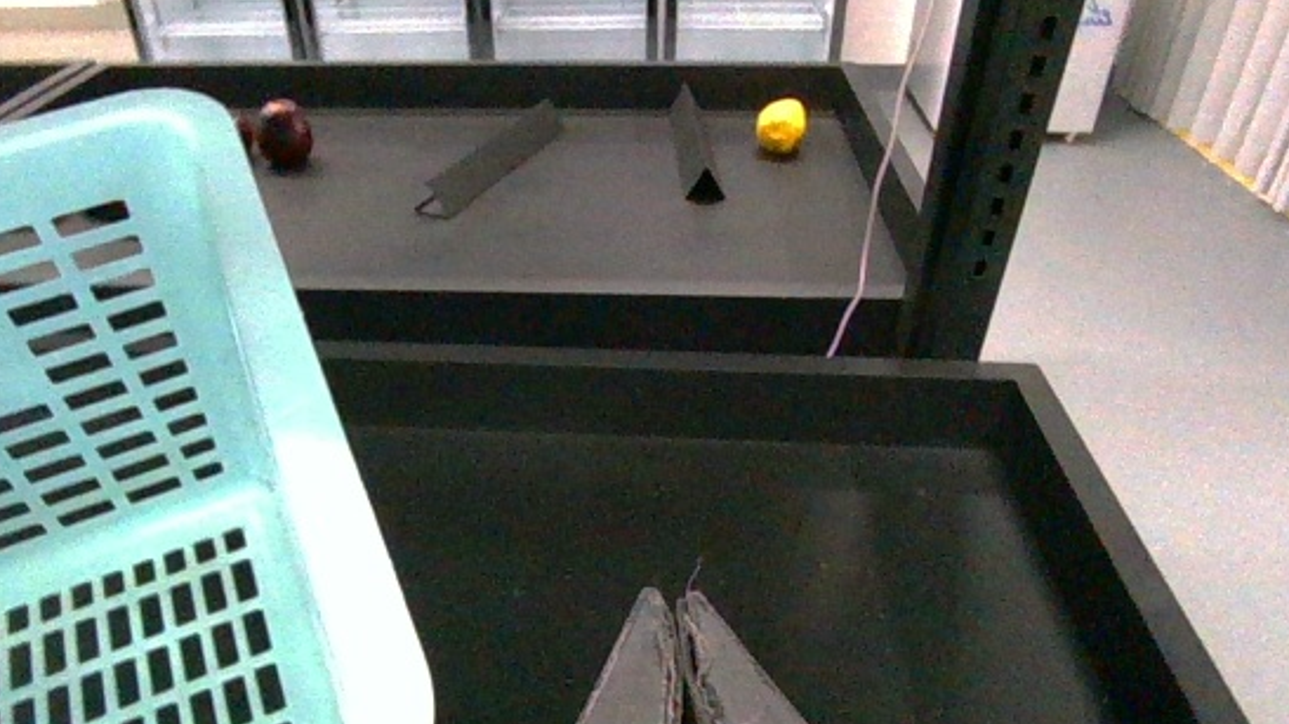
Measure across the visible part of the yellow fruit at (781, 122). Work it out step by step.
Physical size: about 8.6 cm
Opposite edges: (781, 97), (781, 156)
Apparent size = 156 - 97 = 59 px
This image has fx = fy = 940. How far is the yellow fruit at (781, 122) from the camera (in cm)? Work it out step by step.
Distance = focal length * physical size / apparent size = 940 * 8.6 / 59 = 137.0 cm
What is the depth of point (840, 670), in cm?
60.4
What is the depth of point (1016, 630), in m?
0.63
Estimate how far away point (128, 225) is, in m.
0.35
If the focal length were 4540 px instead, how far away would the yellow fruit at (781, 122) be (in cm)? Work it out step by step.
Distance = focal length * physical size / apparent size = 4540 * 8.6 / 59 = 661.8 cm
